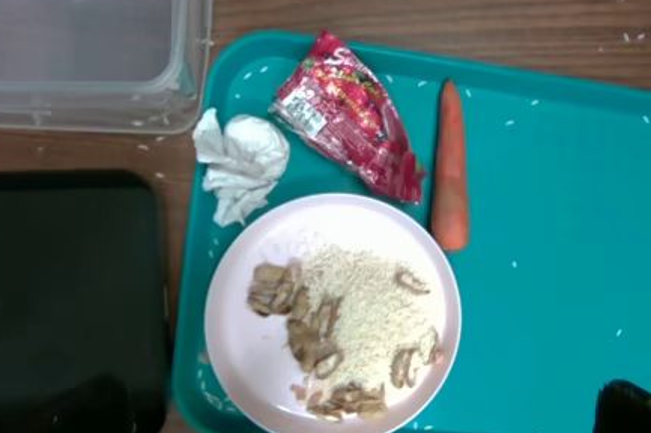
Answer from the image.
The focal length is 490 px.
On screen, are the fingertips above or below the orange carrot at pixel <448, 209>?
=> below
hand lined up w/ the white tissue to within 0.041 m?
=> no
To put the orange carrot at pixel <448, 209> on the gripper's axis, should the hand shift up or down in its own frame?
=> down
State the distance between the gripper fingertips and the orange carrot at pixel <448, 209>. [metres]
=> 0.272 m
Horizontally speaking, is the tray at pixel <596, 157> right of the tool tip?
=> yes
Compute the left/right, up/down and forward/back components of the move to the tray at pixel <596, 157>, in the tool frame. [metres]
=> right by 0.187 m; down by 0.050 m; forward by 0.310 m
